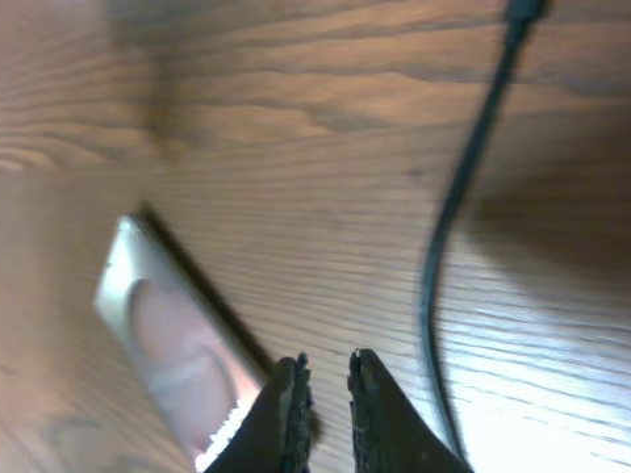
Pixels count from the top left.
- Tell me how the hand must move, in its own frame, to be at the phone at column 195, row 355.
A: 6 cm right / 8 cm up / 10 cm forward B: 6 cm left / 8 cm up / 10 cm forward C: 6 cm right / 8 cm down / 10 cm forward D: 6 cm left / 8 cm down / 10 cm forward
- D
